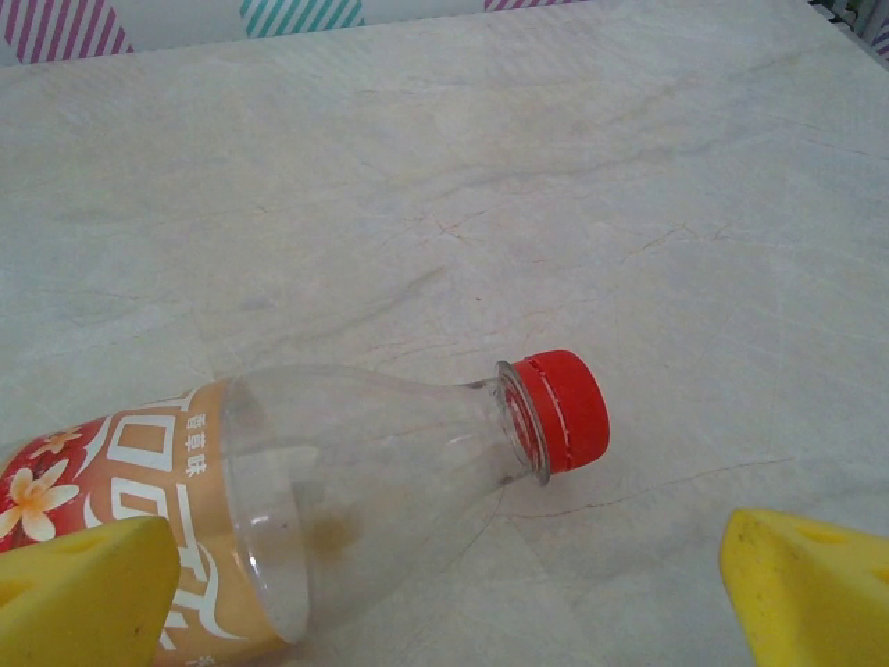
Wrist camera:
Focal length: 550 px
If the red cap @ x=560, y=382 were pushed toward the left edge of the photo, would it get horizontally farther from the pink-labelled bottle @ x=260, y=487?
No
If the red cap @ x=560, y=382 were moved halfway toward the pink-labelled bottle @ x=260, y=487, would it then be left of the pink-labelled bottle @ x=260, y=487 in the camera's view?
No
